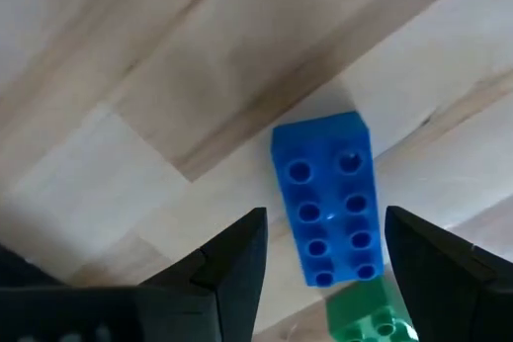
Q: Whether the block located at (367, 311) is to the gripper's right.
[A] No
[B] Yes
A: B
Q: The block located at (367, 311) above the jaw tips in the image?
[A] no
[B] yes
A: A
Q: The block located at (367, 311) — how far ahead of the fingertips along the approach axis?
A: 15 mm
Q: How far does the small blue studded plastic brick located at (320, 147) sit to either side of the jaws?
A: Left: 4 mm
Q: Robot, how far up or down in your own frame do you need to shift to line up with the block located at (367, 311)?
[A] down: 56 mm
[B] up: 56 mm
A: A
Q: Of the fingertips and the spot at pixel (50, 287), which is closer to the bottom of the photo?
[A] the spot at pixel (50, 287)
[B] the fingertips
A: A
